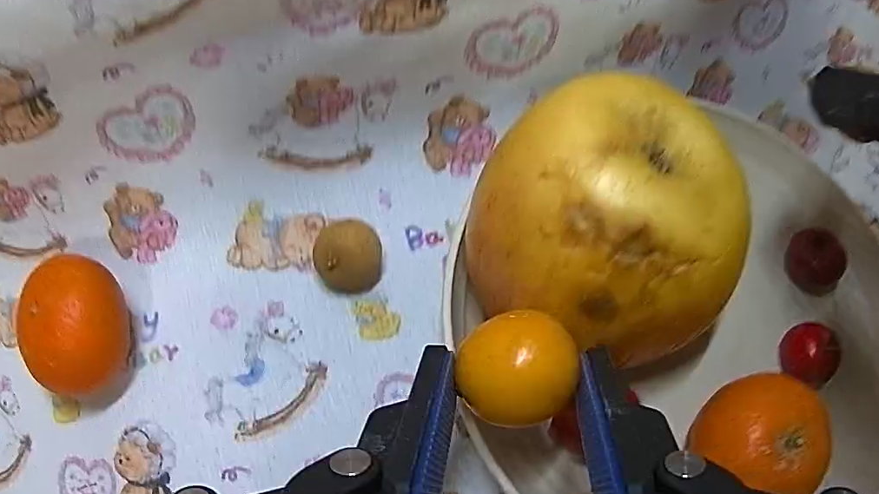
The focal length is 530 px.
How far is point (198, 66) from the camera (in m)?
0.14
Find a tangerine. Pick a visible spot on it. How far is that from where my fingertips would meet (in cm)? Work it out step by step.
Where the fingertips would meet: pixel (508, 363), depth ≈ 13.1 cm
Tangerine: pixel (519, 364), depth ≈ 10.7 cm
Ahead = object depth − fingertip depth = 10.7 − 13.1 = -2.4 cm
Right of the fingertips ≈ 0.2 cm
Down from the fingertips ≈ -0.6 cm
Distance = √(ahead² + right² + down²) = √((-2.4)² + 0.2² + (-0.6)²) = 2.5 cm
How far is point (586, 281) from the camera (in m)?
0.13
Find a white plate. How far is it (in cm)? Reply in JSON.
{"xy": [867, 398], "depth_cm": 17.8}
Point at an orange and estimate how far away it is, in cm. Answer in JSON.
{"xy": [765, 426], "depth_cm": 13.7}
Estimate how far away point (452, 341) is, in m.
0.15
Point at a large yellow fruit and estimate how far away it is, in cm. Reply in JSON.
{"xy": [611, 203], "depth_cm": 12.5}
